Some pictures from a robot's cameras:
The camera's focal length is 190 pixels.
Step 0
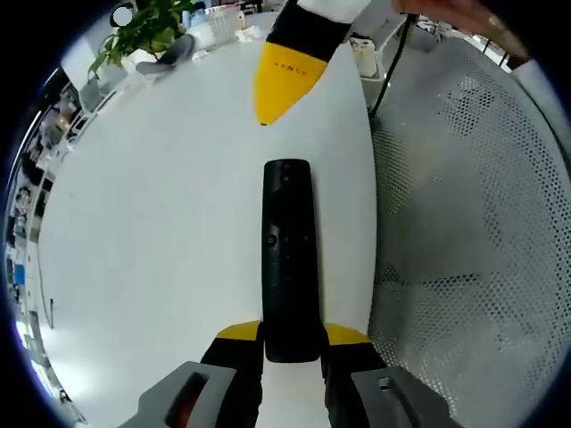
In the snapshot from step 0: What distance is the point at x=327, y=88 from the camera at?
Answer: 19.4 centimeters
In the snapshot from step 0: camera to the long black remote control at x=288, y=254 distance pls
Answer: 11.5 centimeters
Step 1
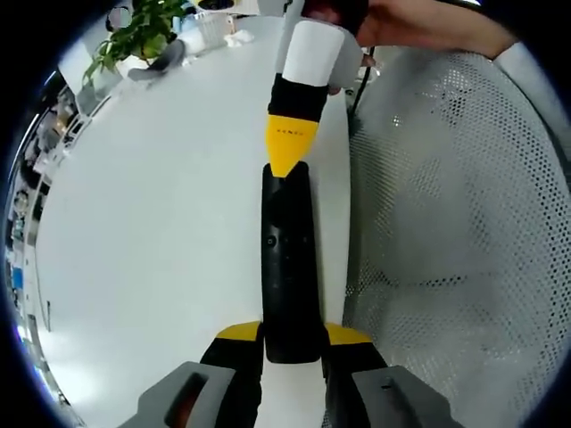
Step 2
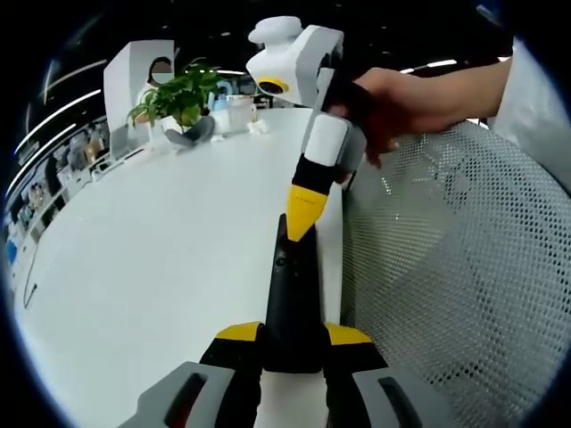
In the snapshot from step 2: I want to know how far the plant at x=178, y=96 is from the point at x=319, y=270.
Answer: 65.4 centimeters
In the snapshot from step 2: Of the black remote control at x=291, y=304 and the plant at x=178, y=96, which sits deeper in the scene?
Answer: The plant
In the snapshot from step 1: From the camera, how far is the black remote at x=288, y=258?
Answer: 11.4 centimeters
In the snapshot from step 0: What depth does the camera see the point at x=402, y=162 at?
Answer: 15.0 centimeters
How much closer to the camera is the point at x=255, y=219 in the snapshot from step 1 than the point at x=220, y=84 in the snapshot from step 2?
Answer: 30.6 centimeters
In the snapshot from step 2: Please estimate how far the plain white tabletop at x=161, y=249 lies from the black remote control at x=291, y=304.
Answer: 16.6 centimeters
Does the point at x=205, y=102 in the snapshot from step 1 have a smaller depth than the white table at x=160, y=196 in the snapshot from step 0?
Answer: No
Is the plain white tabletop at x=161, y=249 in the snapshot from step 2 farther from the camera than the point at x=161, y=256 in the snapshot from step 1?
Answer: Yes
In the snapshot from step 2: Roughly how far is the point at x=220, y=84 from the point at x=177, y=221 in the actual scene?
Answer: 54.3 centimeters
